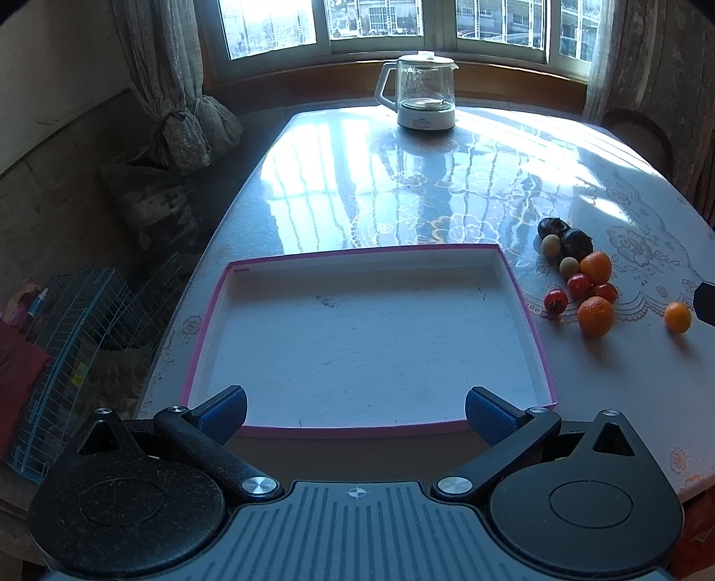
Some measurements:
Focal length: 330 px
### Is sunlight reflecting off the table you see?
Yes, it is.

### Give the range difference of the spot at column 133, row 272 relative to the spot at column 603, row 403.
1.234 m

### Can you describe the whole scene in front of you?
I see a table with a shiny, patterned covering in front of a bright window with curtains on both sides. A shallow white tray with a pink rim sits near my open gripper, and there are small round fruits to its right. A clear pitcher with a white base stands near the window, and a blue wire basket is on the left beside the table.

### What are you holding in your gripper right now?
Nothing, the gripper is empty.

